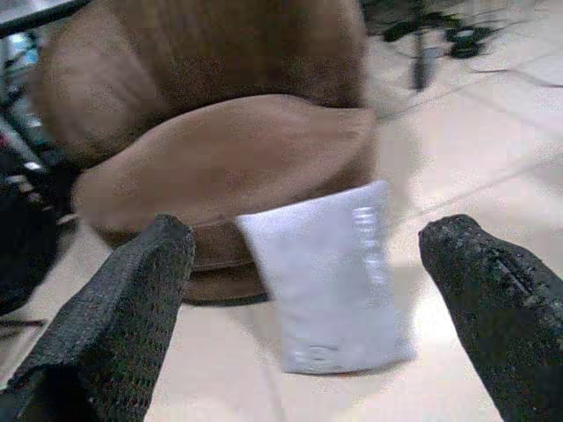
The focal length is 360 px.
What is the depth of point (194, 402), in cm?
80.6
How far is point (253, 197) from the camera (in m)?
0.719
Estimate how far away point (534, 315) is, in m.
0.063
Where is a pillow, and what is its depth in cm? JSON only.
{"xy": [331, 278], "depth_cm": 65.9}
